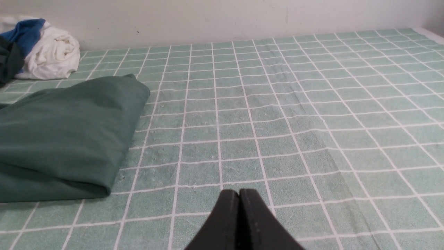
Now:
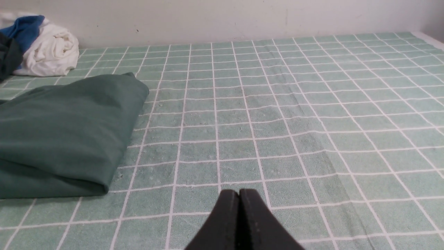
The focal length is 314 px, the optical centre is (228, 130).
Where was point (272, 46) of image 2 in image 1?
[272, 45]
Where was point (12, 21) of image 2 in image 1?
[13, 25]
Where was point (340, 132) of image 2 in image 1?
[342, 130]
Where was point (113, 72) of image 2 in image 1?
[114, 74]
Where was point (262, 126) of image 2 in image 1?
[263, 126]
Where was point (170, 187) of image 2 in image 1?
[172, 188]
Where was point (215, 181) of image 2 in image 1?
[218, 181]
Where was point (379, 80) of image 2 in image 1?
[381, 76]
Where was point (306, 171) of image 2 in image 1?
[308, 169]
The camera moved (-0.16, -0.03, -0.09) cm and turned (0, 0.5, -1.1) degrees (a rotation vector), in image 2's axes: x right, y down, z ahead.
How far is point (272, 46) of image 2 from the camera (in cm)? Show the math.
In image 1: (272, 45)
Lens distortion: small
Corrected for the turn = (272, 45) rotated by (0, -0.5, 1.1) degrees = (271, 46)
Disparity in x = 271 - 272 = -1 px, too small to triangulate
Depth by eye ≈ 71.4 cm
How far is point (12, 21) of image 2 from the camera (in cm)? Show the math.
In image 1: (13, 25)
Lens distortion: small
Corrected for the turn = (13, 25) rotated by (0, -0.5, 1.1) degrees = (11, 20)
Disparity in x = 11 - 12 = -1 px, too small to triangulate
Depth by eye ≈ 67.2 cm
